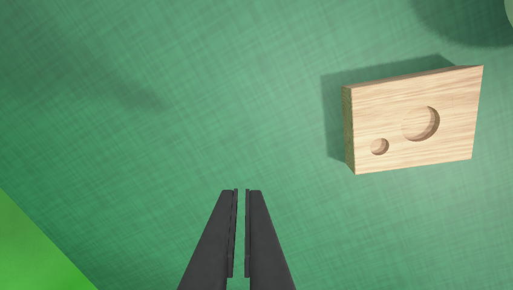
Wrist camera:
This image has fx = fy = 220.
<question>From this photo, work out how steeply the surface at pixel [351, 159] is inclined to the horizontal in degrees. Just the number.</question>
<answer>90</answer>
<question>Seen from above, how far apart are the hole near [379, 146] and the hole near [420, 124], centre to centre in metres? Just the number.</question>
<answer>0.030</answer>
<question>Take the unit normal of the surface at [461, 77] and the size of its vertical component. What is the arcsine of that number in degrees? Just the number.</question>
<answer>90</answer>
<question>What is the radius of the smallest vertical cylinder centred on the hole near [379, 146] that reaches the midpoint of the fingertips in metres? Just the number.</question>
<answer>0.093</answer>
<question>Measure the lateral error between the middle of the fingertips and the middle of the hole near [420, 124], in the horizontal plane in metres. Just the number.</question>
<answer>0.119</answer>
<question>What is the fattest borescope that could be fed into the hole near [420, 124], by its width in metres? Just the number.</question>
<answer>0.026</answer>
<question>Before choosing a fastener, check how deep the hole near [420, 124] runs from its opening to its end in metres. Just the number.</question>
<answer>0.005</answer>
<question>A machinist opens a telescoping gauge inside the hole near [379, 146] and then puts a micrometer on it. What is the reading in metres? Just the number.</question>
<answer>0.013</answer>
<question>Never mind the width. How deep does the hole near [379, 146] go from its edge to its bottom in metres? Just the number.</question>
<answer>0.005</answer>
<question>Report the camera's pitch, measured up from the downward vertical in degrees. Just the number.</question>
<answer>19</answer>
